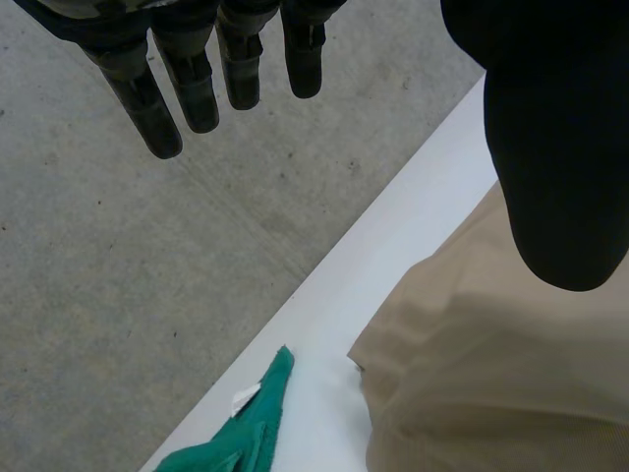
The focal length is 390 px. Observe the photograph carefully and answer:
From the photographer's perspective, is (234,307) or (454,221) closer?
(454,221)

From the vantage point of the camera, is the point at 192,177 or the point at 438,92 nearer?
the point at 192,177

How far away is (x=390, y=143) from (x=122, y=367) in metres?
0.601

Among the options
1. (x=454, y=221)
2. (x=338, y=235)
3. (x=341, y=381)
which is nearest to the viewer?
(x=341, y=381)

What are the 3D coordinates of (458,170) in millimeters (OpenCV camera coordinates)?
(190, -92, 512)

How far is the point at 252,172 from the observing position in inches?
25.64

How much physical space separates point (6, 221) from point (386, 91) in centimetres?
66.0

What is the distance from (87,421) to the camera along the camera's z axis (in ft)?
1.824

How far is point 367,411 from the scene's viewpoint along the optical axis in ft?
0.945

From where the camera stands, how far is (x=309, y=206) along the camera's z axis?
2.246 feet

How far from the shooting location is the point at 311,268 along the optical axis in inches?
26.86

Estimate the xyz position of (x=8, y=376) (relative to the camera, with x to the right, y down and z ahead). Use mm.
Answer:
(-421, 188, 525)

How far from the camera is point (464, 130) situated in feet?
2.069

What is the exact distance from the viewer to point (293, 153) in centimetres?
67.7

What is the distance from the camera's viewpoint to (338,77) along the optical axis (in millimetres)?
712

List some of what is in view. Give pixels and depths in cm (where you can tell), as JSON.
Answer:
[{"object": "tan cloth", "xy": [490, 374]}, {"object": "green cloth", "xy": [246, 433], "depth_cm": 35.4}]

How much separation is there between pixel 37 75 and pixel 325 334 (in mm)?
544

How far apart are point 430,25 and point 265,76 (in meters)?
0.381
